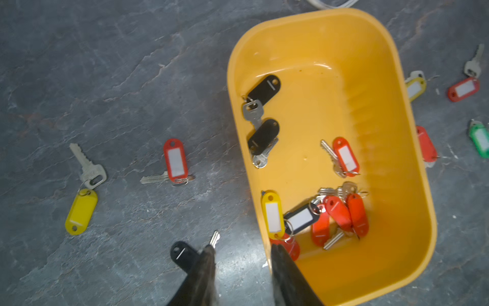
**Question:** Which would be the incorrect pick if the instruction was 'take the one on the left in this view', the silver key at (92, 170) or the red-tagged key at (174, 152)?
**Answer:** the red-tagged key

**Question:** With a horizontal ruler's zero at the left edge of the photo, which has the smaller reading, the black-tagged key at (265, 134) or the silver key at (92, 170)?
**Answer:** the silver key

**Question:** If a pointer landed on the black-tagged key at (265, 134) when it was meant for the red-tagged key at (174, 152), which direction would correct it, left or right?
**Answer:** left

